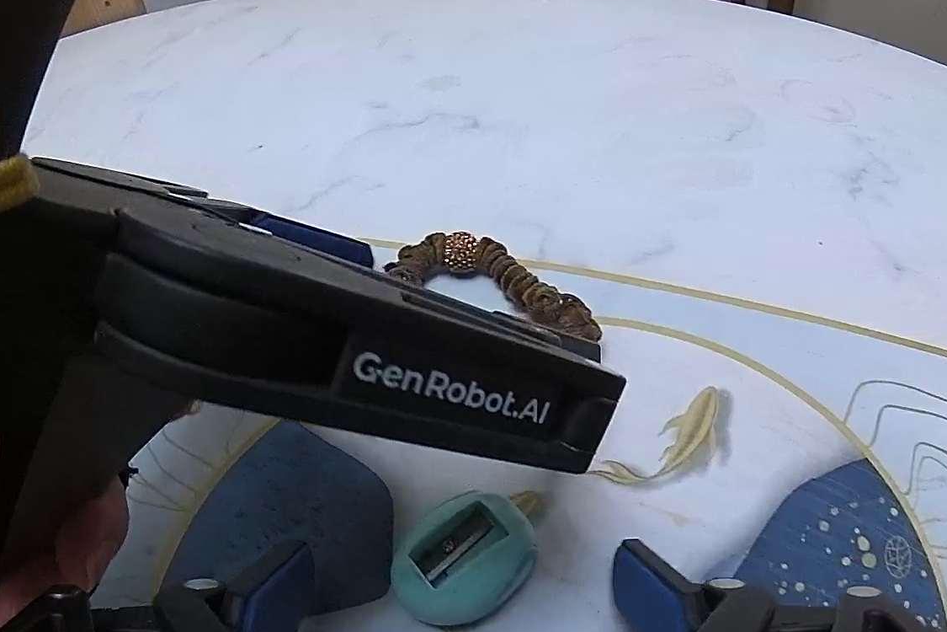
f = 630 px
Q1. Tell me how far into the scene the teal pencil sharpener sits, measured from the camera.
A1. 15.3 cm

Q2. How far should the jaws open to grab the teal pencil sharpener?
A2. 4.0 cm

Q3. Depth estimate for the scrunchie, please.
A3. 21.7 cm

